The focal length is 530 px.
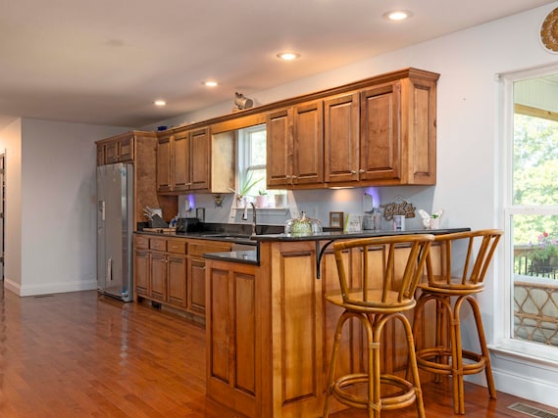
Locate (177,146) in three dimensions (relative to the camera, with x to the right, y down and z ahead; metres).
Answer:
(-1.24, -0.77, 6.45)

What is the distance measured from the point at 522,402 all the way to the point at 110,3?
351 centimetres

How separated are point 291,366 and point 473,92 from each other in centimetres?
223

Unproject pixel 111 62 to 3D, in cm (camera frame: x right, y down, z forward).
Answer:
(-144, -126, 454)

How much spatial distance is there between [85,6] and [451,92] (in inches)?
98.9

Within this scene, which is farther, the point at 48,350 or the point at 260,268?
the point at 48,350

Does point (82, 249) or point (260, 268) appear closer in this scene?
point (260, 268)

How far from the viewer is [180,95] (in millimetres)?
5873

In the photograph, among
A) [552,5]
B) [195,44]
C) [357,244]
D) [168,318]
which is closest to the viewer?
[357,244]

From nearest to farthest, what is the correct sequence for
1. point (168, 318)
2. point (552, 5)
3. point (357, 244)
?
point (357, 244)
point (552, 5)
point (168, 318)

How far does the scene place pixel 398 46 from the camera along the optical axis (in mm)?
4067

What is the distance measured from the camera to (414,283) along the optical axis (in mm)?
2703

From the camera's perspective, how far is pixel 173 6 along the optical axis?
329 cm

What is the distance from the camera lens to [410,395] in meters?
2.61

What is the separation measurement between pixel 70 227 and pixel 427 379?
5.79m

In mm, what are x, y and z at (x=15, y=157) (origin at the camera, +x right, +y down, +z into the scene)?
(-3785, -746, 7613)

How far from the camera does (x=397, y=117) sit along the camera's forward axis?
3656 mm

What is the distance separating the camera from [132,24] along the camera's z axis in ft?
11.9

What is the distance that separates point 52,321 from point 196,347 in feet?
6.38

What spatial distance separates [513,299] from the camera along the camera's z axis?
11.5 feet

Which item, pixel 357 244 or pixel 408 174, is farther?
pixel 408 174

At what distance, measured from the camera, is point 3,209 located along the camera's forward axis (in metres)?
8.97

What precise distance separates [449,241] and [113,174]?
486 centimetres
